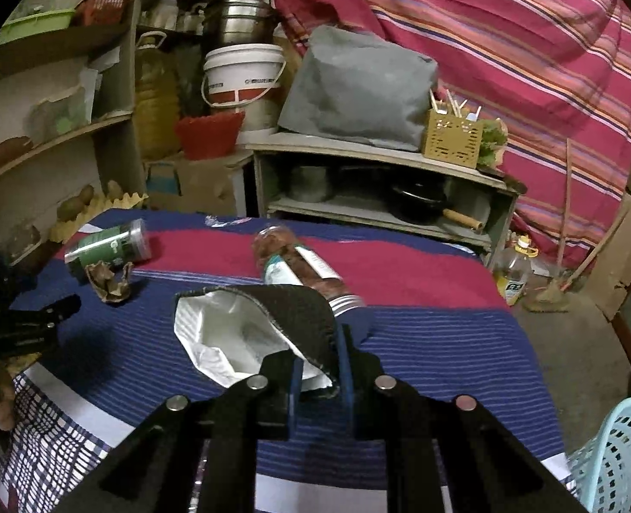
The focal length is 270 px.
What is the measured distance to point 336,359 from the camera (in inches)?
3.98

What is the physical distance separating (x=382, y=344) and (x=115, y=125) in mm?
908

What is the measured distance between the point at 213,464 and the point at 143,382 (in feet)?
0.613

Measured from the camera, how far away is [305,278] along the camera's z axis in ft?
0.688

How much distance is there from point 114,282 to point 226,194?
428 mm

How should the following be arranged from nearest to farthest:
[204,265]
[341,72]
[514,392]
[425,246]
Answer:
[514,392], [204,265], [425,246], [341,72]

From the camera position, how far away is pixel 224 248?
327 millimetres

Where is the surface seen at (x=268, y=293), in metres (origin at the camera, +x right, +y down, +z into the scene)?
(-0.021, 0.017, 0.120)

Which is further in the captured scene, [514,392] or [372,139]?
[372,139]

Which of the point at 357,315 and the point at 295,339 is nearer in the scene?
the point at 295,339

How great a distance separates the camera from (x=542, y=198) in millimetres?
853

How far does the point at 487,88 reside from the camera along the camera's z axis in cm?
69.7

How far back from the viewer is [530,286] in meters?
0.971

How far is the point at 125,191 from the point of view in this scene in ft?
2.255

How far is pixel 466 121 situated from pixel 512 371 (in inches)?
24.79

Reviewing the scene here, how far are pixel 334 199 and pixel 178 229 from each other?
577 mm

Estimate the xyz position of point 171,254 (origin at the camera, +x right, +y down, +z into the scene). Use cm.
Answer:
(-19.4, -0.3, 32.0)

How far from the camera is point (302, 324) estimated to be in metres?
0.108

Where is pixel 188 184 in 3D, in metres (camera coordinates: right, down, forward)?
(-0.347, -0.199, 0.649)

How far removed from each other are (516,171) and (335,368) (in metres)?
1.206

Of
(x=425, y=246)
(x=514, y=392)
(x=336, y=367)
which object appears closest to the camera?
(x=336, y=367)

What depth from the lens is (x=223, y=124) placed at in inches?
25.38

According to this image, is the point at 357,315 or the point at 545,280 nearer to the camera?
the point at 357,315
